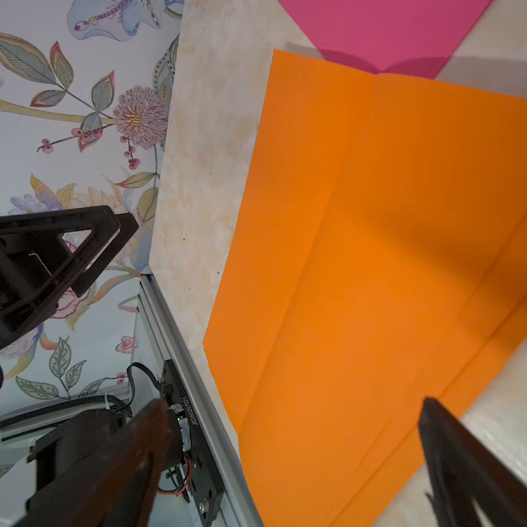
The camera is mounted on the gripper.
Question: In a straight line, how far is the orange sheet at pixel (x=438, y=189) from the fingertips?
A) 11.2 cm B) 7.4 cm
Answer: A)

Question: quick check: the pink sheet at pixel (x=373, y=35) left or right of the tool tip
A) left B) right
Answer: B)

Question: Compute the distance along the gripper's forward axis from the finger tips to the pink sheet at pixel (x=373, y=35).
A) 28.0 cm B) 53.5 cm C) 14.6 cm
Answer: C)

Question: Is it an upward or downward move in the gripper's image to point at the pink sheet at pixel (x=373, y=35)?
A) down B) up
Answer: B)

